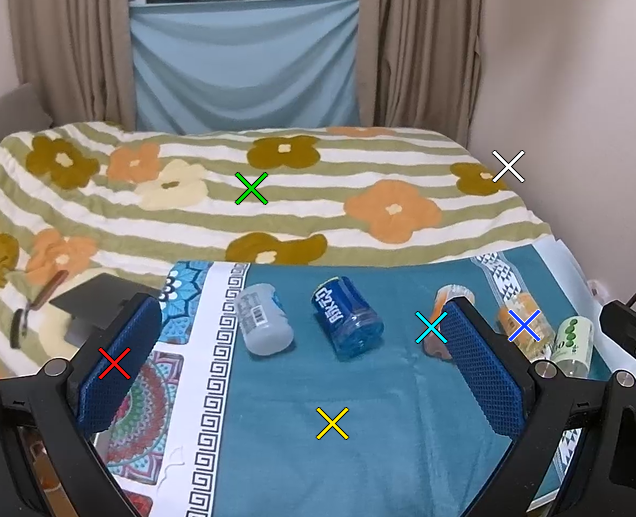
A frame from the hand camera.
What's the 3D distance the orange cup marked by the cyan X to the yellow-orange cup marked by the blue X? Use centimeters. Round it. 14
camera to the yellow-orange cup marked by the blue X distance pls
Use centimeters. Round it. 38
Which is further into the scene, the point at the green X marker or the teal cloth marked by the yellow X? point at the green X marker
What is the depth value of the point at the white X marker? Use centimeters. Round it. 118
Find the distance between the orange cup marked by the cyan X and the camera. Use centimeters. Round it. 39
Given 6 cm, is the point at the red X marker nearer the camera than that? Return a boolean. false
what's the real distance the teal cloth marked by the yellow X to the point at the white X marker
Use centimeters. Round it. 126
